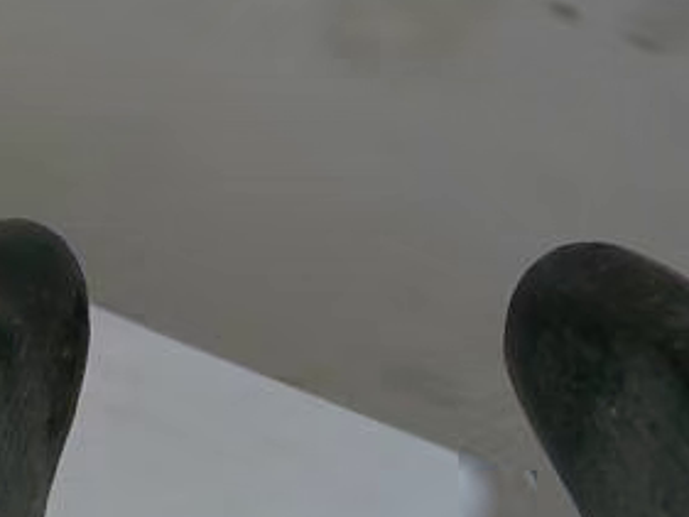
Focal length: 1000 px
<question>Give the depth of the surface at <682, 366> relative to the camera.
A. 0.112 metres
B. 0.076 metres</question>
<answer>B</answer>
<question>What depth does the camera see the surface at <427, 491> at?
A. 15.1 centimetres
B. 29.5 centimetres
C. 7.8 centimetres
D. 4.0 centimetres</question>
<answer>B</answer>
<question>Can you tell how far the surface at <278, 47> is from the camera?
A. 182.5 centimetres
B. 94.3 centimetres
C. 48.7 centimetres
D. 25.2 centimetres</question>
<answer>C</answer>
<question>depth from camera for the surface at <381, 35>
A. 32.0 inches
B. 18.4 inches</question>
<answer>B</answer>
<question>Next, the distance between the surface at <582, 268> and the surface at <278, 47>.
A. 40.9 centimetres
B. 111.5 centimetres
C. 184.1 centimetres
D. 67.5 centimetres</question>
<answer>A</answer>
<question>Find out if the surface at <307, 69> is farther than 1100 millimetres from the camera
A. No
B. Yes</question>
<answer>A</answer>
